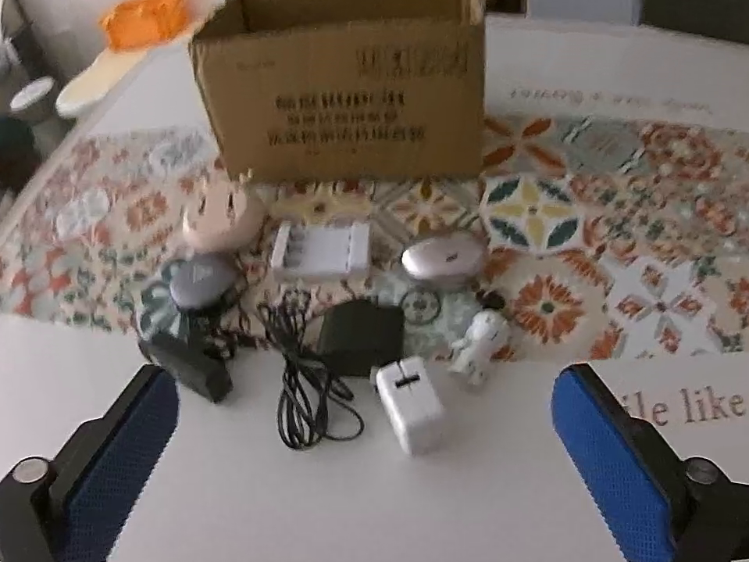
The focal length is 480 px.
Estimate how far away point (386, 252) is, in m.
0.375
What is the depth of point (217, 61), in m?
0.351
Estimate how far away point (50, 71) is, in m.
1.616
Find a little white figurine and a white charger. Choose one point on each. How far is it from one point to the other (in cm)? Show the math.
Little white figurine: at (488, 334), depth ≈ 28.7 cm
White charger: at (405, 390), depth ≈ 24.7 cm
Gap in the image plane ≈ 5.9 cm
Depth gap = 28.7 - 24.7 = 4.0 cm
Straight-line distance = √(gap in the image plane² + depth gap²) = √(5.9² + 4.0²) = 7.1 cm
